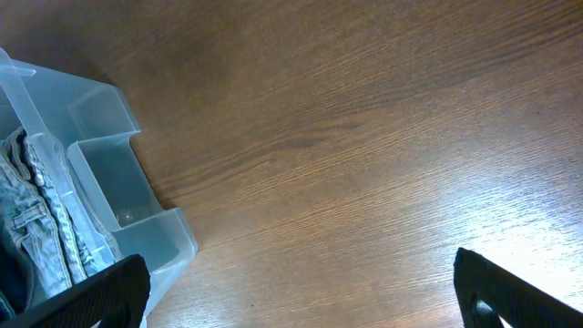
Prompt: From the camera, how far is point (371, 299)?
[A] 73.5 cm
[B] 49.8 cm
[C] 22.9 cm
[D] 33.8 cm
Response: [D]

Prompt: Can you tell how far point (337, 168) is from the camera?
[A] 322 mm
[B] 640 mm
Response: [A]

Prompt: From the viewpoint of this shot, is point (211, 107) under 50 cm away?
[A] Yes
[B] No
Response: [A]

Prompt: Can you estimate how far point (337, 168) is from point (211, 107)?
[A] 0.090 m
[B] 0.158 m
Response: [B]

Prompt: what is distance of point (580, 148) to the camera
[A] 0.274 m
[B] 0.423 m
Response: [A]

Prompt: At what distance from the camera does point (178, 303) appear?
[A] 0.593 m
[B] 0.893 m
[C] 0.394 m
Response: [C]

